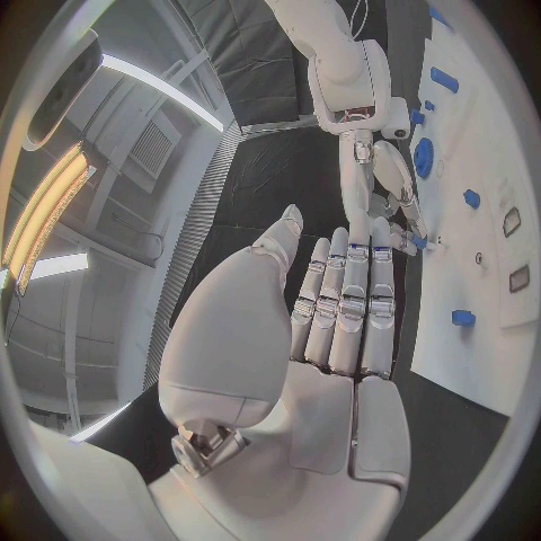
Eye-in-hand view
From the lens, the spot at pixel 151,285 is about 139 cm away.
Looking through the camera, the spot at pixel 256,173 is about 108 cm away.
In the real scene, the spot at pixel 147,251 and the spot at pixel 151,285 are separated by 40 cm, point to point.
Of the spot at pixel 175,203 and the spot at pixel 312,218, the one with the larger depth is the spot at pixel 175,203.
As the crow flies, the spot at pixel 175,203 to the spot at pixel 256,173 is 113 cm.
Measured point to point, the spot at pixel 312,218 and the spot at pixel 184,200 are 147 cm apart.
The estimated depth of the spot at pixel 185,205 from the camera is 147 cm.
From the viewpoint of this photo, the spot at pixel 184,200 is 150 cm away.
